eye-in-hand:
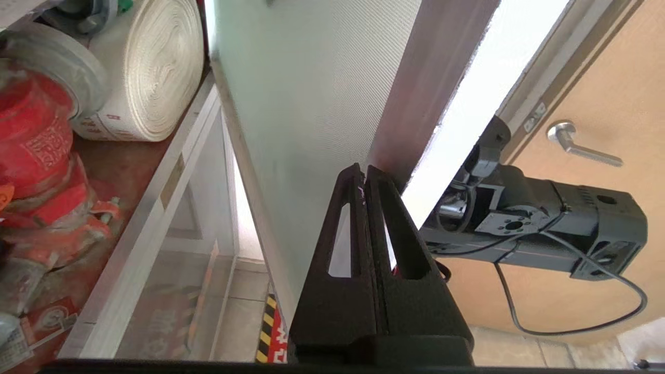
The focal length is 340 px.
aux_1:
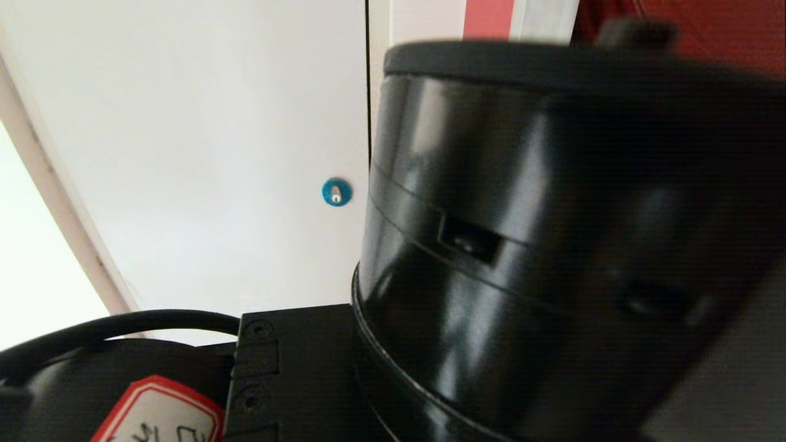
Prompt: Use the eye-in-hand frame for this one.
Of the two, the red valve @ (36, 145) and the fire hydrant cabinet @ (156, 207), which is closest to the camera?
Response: The red valve.

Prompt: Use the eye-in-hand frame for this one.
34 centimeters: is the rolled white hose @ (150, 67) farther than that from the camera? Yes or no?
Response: Yes.

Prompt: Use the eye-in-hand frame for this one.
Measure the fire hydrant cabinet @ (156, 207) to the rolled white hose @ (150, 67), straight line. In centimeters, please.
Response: 20.6 centimeters.

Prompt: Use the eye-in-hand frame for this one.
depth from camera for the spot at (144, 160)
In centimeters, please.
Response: 53.6 centimeters.

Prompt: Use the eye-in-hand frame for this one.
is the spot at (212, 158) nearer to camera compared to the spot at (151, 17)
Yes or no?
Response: No.

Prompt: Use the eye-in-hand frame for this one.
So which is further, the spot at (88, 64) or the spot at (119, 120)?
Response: The spot at (119, 120).

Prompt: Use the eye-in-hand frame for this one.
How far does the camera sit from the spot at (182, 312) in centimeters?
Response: 64.6 centimeters.

